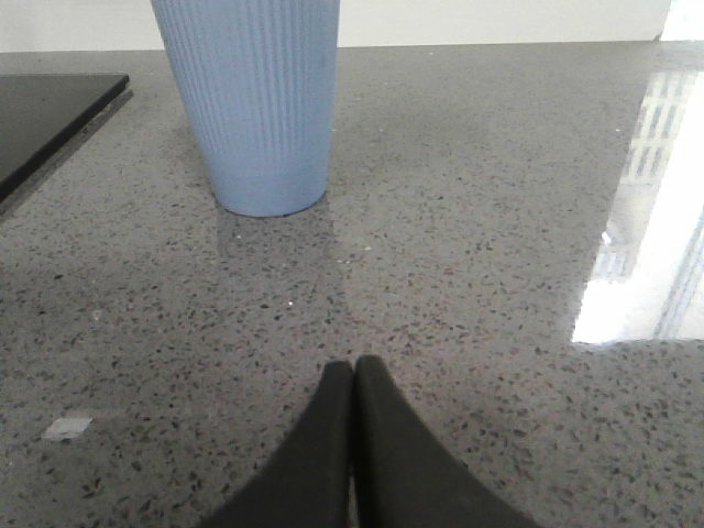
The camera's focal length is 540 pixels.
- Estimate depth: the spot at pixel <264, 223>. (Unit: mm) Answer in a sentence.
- The spot at pixel <264, 223> is at a depth of 252 mm.
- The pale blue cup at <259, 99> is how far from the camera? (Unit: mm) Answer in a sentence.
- In camera coordinates, the pale blue cup at <259, 99> has a depth of 209 mm.
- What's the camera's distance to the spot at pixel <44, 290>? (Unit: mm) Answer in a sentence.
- The spot at pixel <44, 290> lies at roughly 212 mm from the camera.
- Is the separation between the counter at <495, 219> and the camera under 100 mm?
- No
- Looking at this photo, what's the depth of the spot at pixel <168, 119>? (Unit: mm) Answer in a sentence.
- The camera is separated from the spot at pixel <168, 119> by 369 mm.
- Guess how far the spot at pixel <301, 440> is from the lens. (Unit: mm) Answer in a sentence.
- From where the picture was taken, the spot at pixel <301, 440> is about 82 mm away.
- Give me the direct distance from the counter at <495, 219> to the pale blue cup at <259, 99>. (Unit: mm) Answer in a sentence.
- The distance from the counter at <495, 219> to the pale blue cup at <259, 99> is 122 mm.
